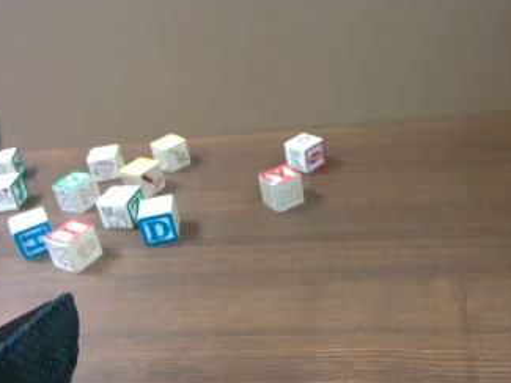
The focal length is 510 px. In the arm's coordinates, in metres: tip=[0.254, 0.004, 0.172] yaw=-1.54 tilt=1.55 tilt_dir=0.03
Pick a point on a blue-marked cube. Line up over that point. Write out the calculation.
Blue-marked cube: pixel (159, 212)
Where the gripper would land: below the image
Offset right in the image ~ -0.158 m
Offset up in the image ~ 0.295 m
Image right, in the arm's axes = (cos(yaw), sin(yaw)) = (cos(-1.54), sin(-1.54)) = (0.031, -1.000)
Image up, in the arm's axes = (-sin(yaw), cos(yaw)) = (1.000, 0.031)
Move = offset right * image right + offset up * image up = -0.158 * (0.031, -1.000) + 0.295 * (1.000, 0.031) = (0.290, 0.167) m
Target = tip + move = (0.254, 0.004) + (0.290, 0.167) = (0.544, 0.171) m
Distance to move = sqrt(0.290**2 + 0.167**2) = 0.335 m
Lined up before the move (within 0.02 m)? 0.335 >= 0.02, so no
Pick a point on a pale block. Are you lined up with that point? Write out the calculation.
Pale block: pixel (71, 242)
Where the gripper would land: below the image
Offset right in the image ~ -0.224 m
Offset up in the image ~ 0.265 m
Image right, in the arm's axes = (cos(yaw), sin(yaw)) = (cos(-1.54), sin(-1.54)) = (0.031, -1.000)
Image up, in the arm's axes = (-sin(yaw), cos(yaw)) = (1.000, 0.031)
Move = offset right * image right + offset up * image up = -0.224 * (0.031, -1.000) + 0.265 * (1.000, 0.031) = (0.258, 0.232) m
Target = tip + move = (0.254, 0.004) + (0.258, 0.232) = (0.512, 0.236) m
Distance to move = sqrt(0.258**2 + 0.232**2) = 0.347 m
Lined up (within 0.02 m)? 0.347 >= 0.02, so no
